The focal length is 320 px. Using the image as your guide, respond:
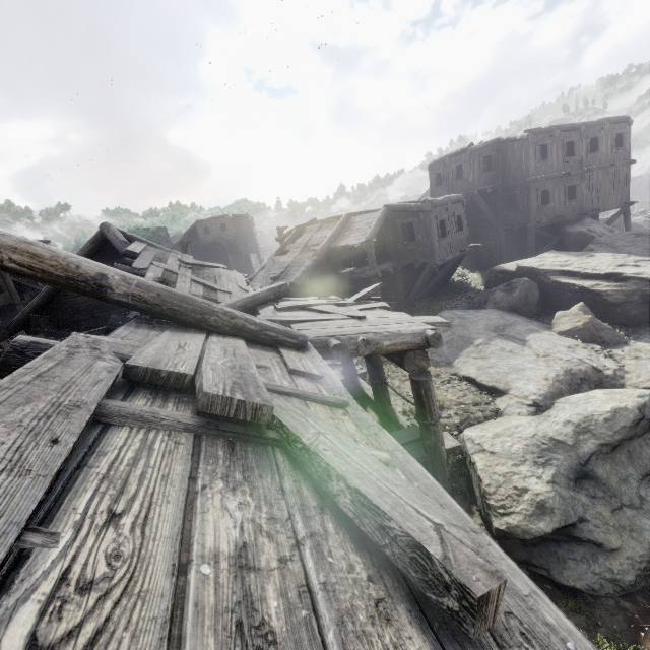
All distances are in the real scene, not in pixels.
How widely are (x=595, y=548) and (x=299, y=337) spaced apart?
20.7 ft

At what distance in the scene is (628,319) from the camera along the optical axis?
11.8m

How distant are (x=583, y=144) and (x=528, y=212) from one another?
6093mm

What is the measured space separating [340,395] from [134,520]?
7.79 feet

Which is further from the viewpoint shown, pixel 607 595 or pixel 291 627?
pixel 607 595

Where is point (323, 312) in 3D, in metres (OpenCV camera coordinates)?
(-0.03, -0.29, 7.39)

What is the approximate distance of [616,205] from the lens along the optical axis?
23453 mm

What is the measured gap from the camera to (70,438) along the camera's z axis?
136 cm

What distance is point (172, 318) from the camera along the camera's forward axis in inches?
164

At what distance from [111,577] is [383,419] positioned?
8.26m

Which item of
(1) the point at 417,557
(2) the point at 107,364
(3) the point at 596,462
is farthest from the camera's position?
(3) the point at 596,462

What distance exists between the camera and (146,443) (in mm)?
1638

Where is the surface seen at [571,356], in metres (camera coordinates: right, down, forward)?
(7.03, 0.91, 9.27)

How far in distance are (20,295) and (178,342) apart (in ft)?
135

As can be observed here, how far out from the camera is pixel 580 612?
505 cm

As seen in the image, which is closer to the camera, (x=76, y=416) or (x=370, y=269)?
(x=76, y=416)

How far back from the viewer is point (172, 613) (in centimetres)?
94

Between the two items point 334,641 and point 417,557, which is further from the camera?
point 417,557

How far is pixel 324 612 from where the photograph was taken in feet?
3.65

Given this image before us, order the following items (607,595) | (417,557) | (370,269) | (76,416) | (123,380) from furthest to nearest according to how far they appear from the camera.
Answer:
(370,269) > (607,595) > (123,380) > (76,416) > (417,557)

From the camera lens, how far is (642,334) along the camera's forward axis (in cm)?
1112

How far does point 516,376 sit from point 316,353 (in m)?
6.97

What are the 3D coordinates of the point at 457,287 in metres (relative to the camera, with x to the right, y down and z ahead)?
(8.35, -2.34, 20.48)
